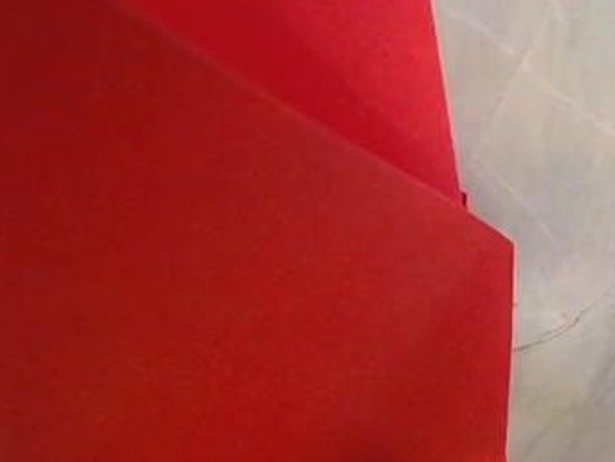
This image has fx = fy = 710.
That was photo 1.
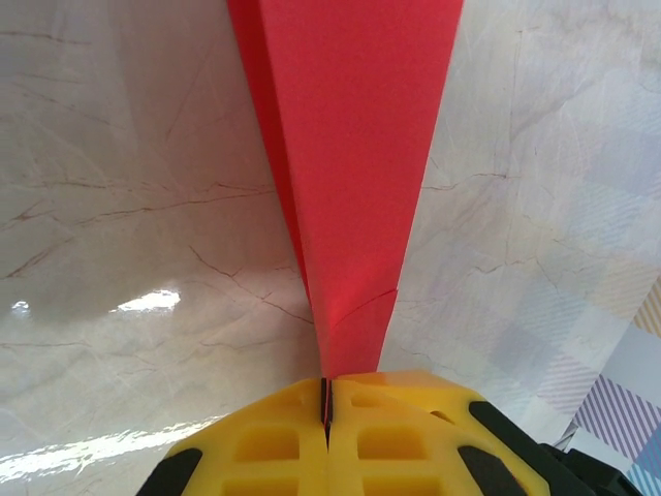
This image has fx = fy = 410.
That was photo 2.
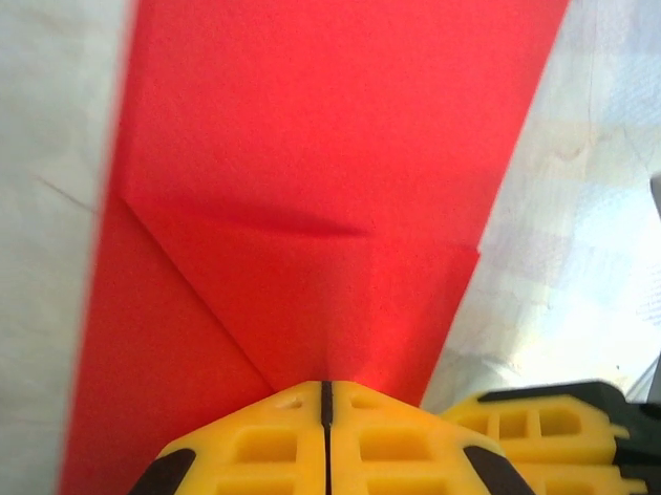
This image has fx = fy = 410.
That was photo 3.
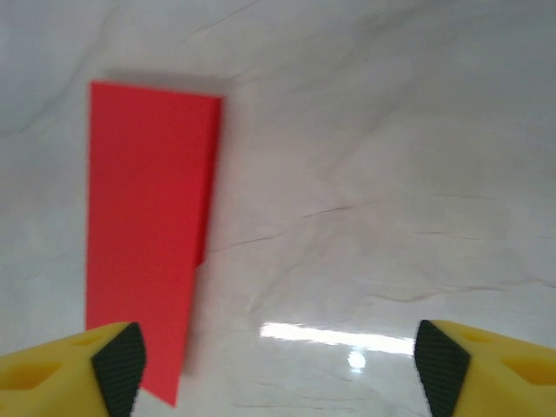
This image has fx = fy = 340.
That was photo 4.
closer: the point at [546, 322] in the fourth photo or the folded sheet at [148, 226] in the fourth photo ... the point at [546, 322] in the fourth photo
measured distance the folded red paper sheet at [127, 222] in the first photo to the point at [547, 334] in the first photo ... 0.06 m
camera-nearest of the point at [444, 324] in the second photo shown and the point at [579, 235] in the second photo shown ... the point at [444, 324] in the second photo shown
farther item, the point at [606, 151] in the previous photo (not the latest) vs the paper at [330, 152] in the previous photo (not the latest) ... the point at [606, 151] in the previous photo (not the latest)
